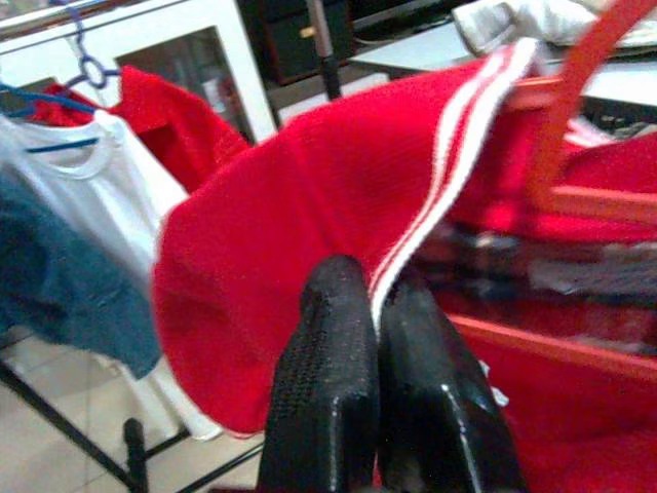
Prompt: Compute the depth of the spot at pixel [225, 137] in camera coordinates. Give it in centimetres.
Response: 54.0 cm

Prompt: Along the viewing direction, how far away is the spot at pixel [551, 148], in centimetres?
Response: 8.2 cm

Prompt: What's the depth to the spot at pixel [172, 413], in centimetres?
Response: 101.0 cm

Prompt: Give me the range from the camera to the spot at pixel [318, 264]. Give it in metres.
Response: 0.098 m

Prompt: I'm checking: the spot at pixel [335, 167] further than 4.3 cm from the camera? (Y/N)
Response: Y

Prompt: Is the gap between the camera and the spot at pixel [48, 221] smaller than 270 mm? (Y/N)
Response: N

